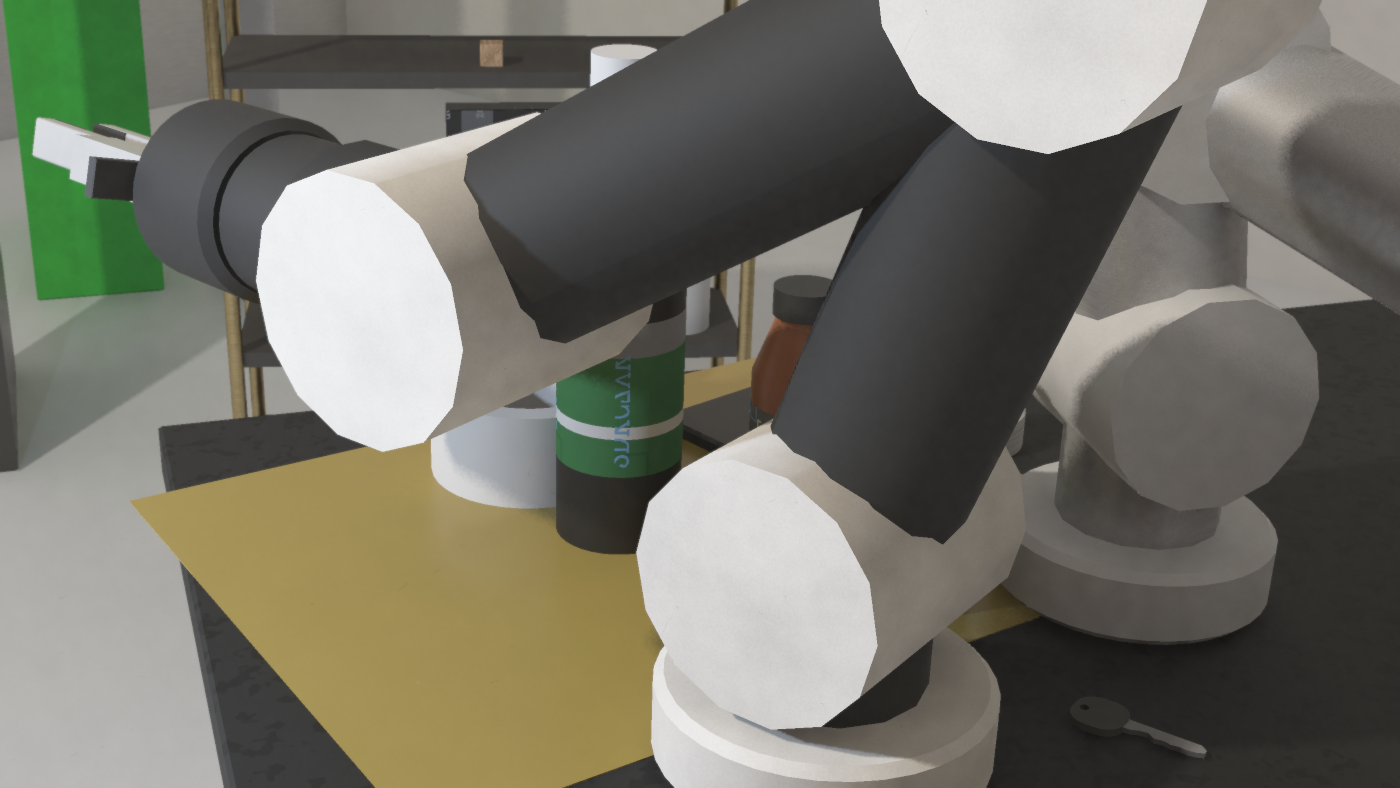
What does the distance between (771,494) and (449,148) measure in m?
0.171

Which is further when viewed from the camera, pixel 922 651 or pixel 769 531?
pixel 922 651

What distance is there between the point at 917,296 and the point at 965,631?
0.264 m

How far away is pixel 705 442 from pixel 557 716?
10.42 inches

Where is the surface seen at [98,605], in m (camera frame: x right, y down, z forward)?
(-0.717, 0.252, 2.159)

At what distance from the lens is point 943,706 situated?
0.674 metres

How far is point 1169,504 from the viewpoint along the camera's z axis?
76.9 centimetres

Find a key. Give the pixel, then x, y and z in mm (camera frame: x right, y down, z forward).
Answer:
(1118, 721), at (168, 132, 728)

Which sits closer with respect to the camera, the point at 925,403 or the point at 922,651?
the point at 925,403

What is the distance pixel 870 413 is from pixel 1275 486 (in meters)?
0.426

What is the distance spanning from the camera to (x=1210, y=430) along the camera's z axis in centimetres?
75.9

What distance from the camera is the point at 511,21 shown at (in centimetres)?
439.1

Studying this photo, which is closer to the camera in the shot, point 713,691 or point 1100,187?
point 1100,187

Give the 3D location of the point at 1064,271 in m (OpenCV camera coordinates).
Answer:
(0.114, -0.038, 0.567)

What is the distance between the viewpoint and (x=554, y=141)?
0.607 m

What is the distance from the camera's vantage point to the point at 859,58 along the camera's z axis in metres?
0.545

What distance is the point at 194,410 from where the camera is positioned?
2.696 m

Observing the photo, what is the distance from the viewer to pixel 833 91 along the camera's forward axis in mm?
550
